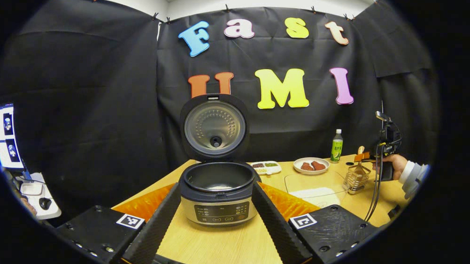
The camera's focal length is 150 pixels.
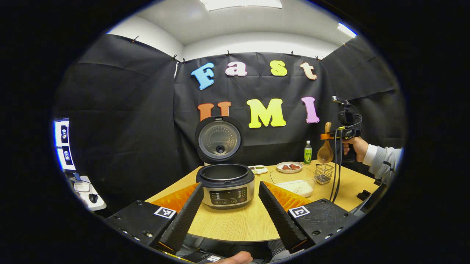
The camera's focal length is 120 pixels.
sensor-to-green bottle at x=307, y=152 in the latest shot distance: 73.8 cm.
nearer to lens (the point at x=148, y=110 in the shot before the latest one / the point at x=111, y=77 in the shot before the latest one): The point at x=111, y=77 in the shot before the latest one.
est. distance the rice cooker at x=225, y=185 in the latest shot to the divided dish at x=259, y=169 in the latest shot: 50.9 cm.
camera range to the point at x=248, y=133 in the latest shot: 100.6 cm.
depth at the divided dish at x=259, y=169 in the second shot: 77.6 cm.
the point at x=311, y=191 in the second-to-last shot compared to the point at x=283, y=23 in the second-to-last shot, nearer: The point at x=311, y=191 in the second-to-last shot.
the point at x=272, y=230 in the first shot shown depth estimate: 8.6 cm.
